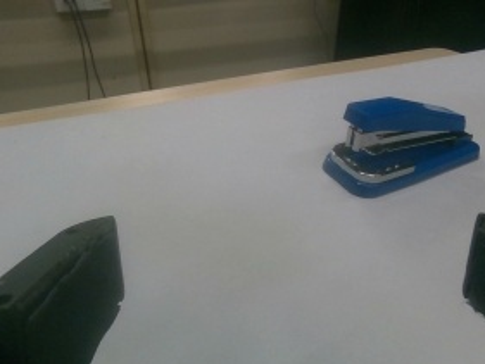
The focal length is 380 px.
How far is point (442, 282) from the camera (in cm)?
20.9
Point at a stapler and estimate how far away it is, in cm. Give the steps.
Location: (409, 142)
Edge pixels: (323, 164), (460, 115)
Size in pixels = √((460 - 323)² + (164 - 115)²) = 145 px
Actual size ≈ 11.7 cm
Depth = focal length · actual size / size in pixels = 380 · 11.7 / 145 = 30.7 cm
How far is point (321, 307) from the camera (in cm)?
19.4
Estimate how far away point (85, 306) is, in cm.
7.4
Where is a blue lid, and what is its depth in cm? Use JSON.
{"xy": [384, 114], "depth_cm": 25.6}
